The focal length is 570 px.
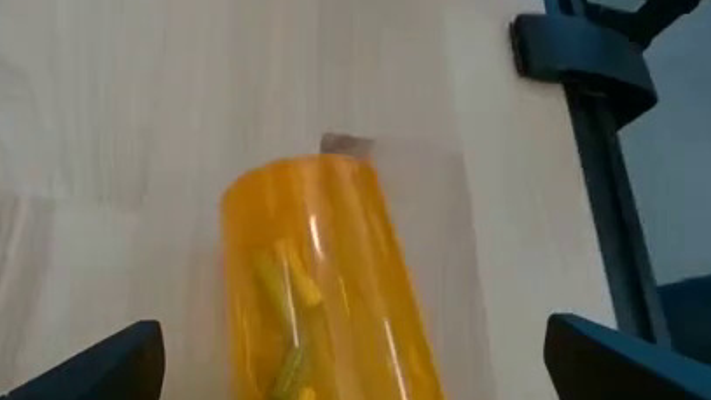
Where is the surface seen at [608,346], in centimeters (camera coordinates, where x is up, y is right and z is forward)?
(-2.3, 4.0, 9.2)

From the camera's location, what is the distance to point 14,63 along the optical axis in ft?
0.452

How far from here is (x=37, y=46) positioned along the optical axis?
0.466 feet

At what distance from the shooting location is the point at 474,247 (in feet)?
0.523

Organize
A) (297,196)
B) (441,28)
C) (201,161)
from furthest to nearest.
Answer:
(441,28) > (201,161) > (297,196)

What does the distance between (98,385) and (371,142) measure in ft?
0.350

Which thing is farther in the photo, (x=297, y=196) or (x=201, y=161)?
(x=201, y=161)

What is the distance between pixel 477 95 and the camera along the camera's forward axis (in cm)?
18.6

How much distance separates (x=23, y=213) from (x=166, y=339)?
44 millimetres

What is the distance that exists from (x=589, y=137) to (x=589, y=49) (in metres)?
0.031

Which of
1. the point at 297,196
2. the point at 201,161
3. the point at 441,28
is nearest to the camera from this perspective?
the point at 297,196

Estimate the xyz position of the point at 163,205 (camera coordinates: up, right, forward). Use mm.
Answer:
(-1, -47, 134)

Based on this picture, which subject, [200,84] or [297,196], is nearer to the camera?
[297,196]

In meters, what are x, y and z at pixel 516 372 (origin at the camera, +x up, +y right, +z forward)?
(-0.044, 0.040, 0.146)

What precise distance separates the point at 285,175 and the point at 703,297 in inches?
18.53

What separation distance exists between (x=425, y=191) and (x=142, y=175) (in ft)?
0.252

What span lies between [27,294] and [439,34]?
14.6 cm

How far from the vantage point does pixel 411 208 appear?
158 mm

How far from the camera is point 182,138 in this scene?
0.473 ft

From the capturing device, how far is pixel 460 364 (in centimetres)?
14.2

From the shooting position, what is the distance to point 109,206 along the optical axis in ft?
0.424

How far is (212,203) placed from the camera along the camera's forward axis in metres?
0.139

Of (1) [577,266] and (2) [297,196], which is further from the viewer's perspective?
(1) [577,266]
